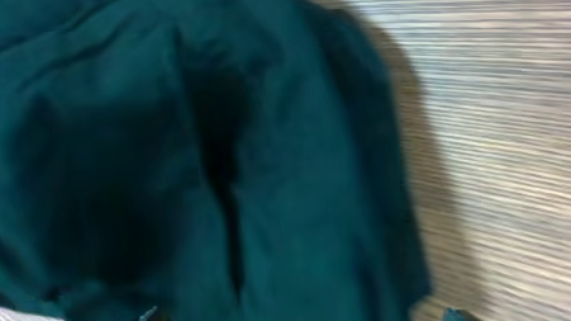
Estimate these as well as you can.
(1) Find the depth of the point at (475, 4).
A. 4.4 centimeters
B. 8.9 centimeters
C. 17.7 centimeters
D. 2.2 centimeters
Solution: C
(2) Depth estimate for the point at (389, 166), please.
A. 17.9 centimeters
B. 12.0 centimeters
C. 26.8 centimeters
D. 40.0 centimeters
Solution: A
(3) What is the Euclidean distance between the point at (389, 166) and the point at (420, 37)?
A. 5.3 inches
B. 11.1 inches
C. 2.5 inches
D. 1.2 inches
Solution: C
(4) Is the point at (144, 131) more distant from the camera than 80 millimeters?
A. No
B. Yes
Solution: B
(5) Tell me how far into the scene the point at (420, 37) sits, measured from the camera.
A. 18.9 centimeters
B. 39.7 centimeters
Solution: A
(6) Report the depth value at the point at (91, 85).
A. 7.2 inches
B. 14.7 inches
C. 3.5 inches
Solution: A
